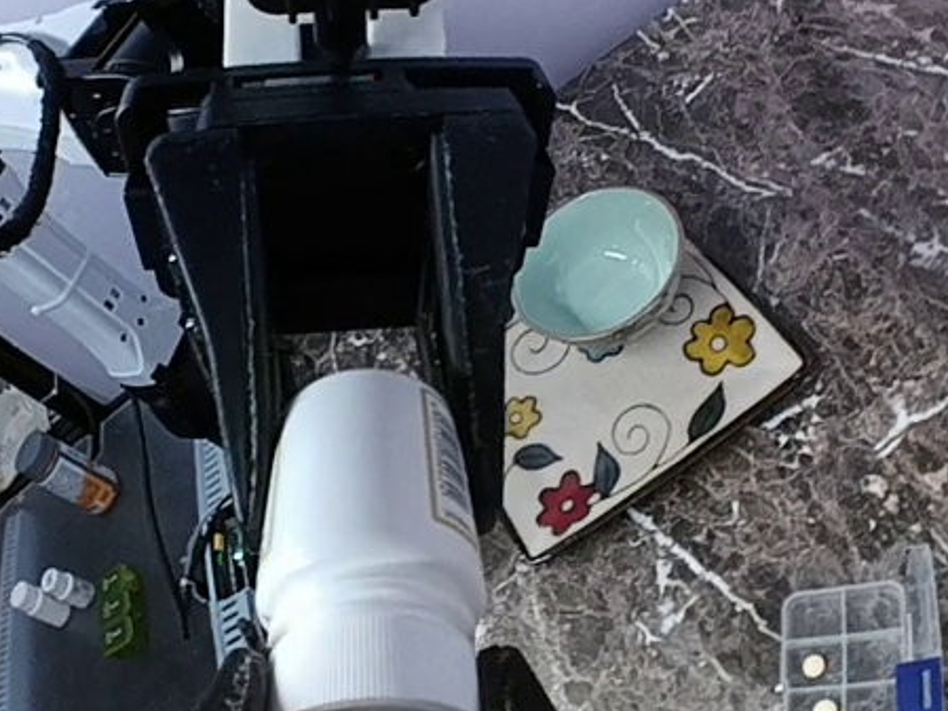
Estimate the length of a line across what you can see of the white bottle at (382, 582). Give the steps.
Real size ≈ 3.1 cm
Opposite edges: (258, 582), (482, 582)
Size in the image = 482 - 258 = 224 px
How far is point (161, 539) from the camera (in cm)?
64.7
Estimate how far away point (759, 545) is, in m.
0.345
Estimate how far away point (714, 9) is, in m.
0.609
